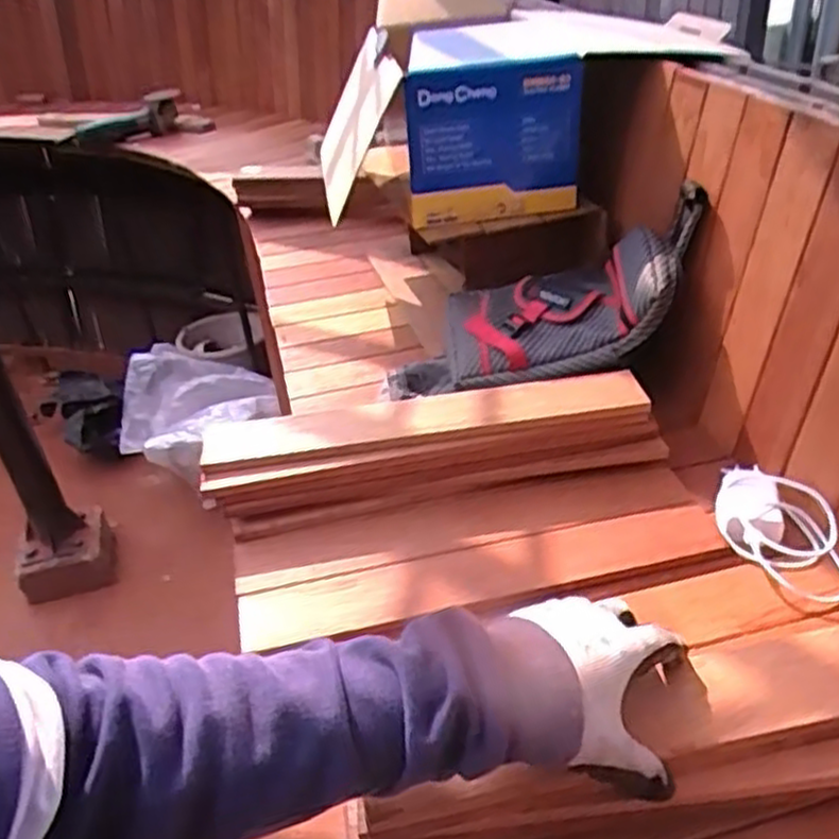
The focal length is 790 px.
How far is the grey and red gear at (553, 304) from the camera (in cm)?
87.4
